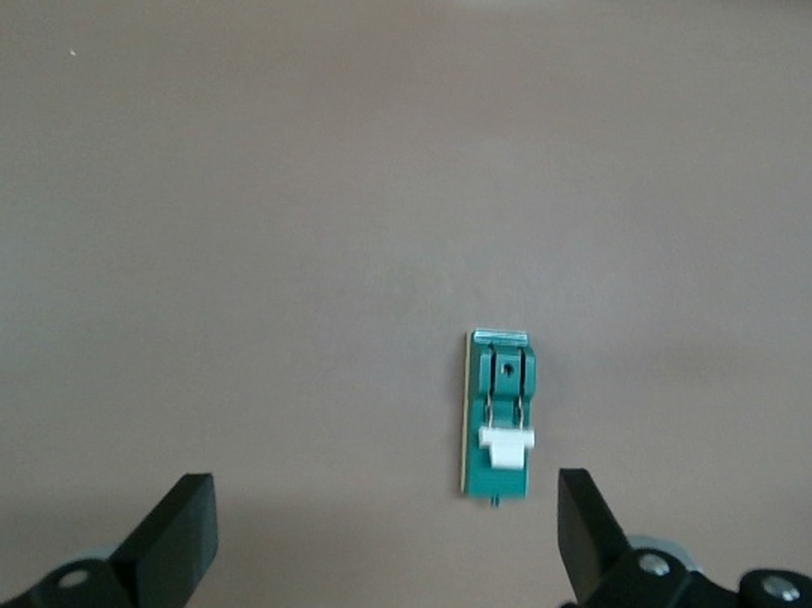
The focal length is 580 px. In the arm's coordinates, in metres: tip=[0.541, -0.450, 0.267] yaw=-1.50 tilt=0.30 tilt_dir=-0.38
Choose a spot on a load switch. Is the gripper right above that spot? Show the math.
Load switch: pixel (500, 413)
Going straight down, the gripper lands at: (365, 416)
Error right in the picture: about 0.095 m
Error up in the picture: about 0.001 m
Picture right, in the arm's axes = (cos(yaw), sin(yaw)) = (cos(-1.50), sin(-1.50)) = (0.071, -0.997)
Picture up, in the arm's axes = (-sin(yaw), cos(yaw)) = (0.997, 0.071)
Move = error right * picture right + error up * picture up = 0.095 * (0.071, -0.997) + 0.001 * (0.997, 0.071) = (0.008, -0.095) m
New position = tip + move = (0.541, -0.450) + (0.008, -0.095) = (0.549, -0.545) m
Distance to move = sqrt(0.008^2 + (-0.095)^2) = 0.095 m
Lined up (within 0.02 m)? 0.095 >= 0.02, so no
